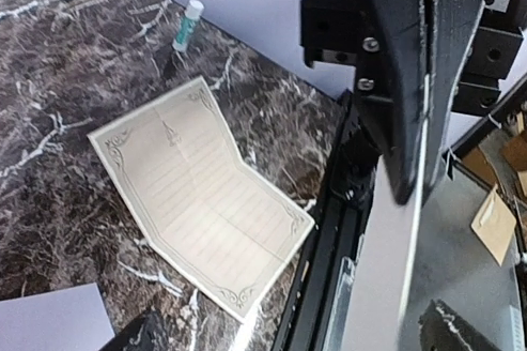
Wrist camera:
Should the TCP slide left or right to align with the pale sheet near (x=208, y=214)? left
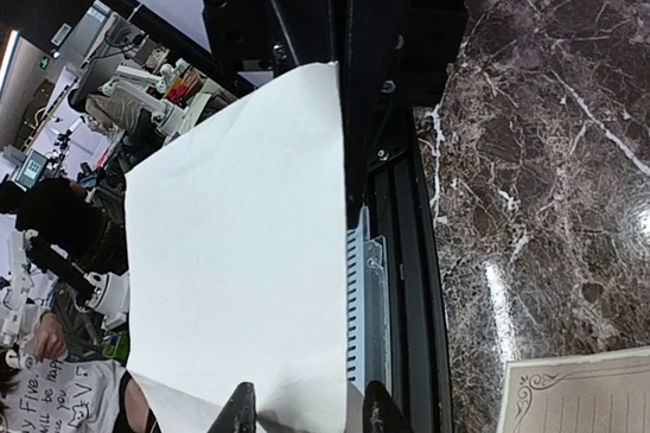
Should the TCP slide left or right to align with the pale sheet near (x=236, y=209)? left
